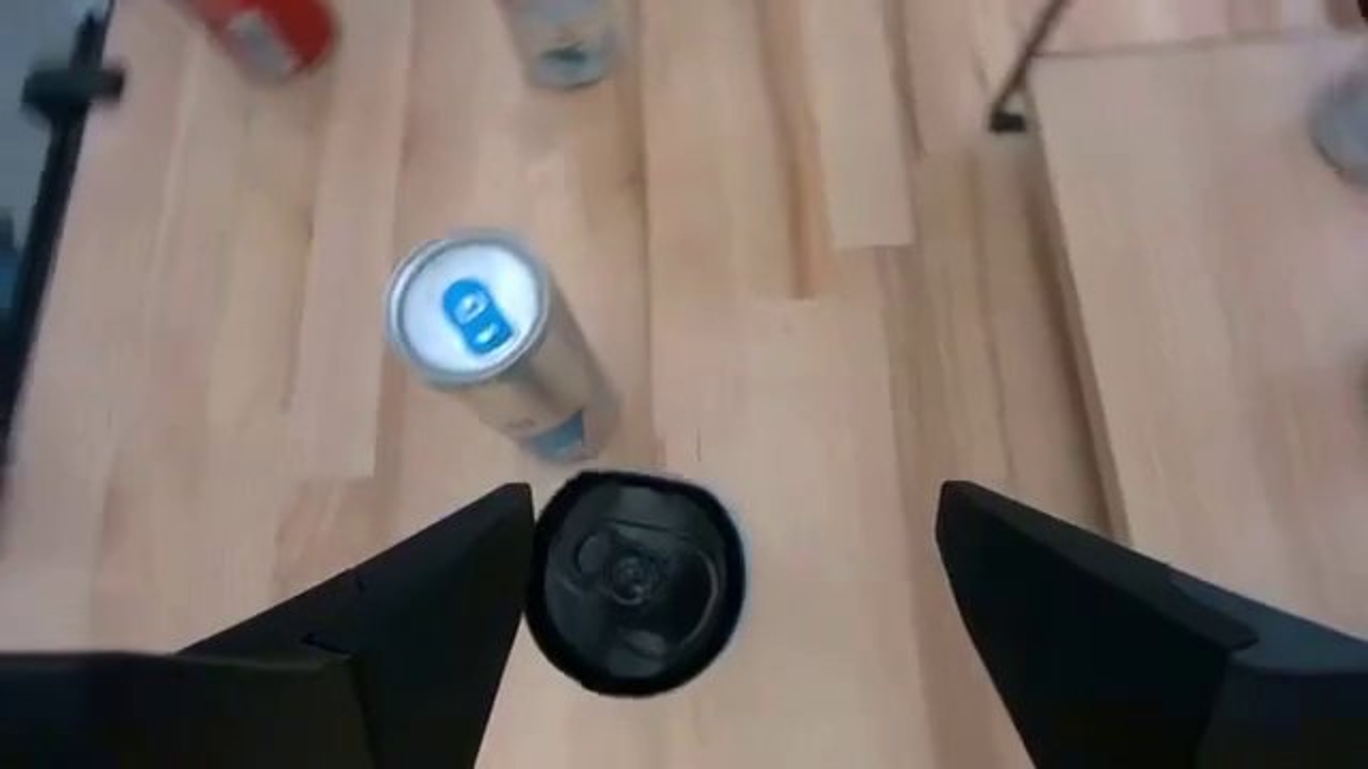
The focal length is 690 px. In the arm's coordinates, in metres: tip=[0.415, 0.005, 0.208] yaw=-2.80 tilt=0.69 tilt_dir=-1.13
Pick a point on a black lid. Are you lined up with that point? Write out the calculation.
Black lid: pixel (638, 556)
Where the gripper would land, going straight down: (744, 545)
Error right in the picture ≈ -0.025 m
Error up in the picture ≈ -0.003 m
Picture right, in the arm's axes = (cos(yaw), sin(yaw)) = (cos(-2.80), sin(-2.80)) = (-0.942, -0.335)
Picture up, in the arm's axes = (-sin(yaw), cos(yaw)) = (0.335, -0.942)
Move = error right · picture right + error up · picture up = -0.025 · (-0.942, -0.335) + (-0.003) · (0.335, -0.942) = (0.023, 0.011) m
New position = tip + move = (0.415, 0.005) + (0.023, 0.011) = (0.438, 0.016) m
Length of the move = √(0.023² + 0.011²) = 0.025 m
Lined up (within 0.02 m)? 0.025 ≥ 0.02, so no
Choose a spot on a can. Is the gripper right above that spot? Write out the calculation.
Can: pixel (486, 334)
Where the gripper would land, going straight down: (744, 545)
Error right in the picture ≈ -0.076 m
Error up in the picture ≈ 0.065 m
Picture right, in the arm's axes = (cos(yaw), sin(yaw)) = (cos(-2.80), sin(-2.80)) = (-0.942, -0.335)
Picture up, in the arm's axes = (-sin(yaw), cos(yaw)) = (0.335, -0.942)
Move = error right · picture right + error up · picture up = -0.076 · (-0.942, -0.335) + 0.065 · (0.335, -0.942) = (0.093, -0.036) m
New position = tip + move = (0.415, 0.005) + (0.093, -0.036) = (0.508, -0.031) m
Length of the move = √(0.093² + (-0.036)²) = 0.100 m
Lined up (within 0.02 m)? 0.100 ≥ 0.02, so no
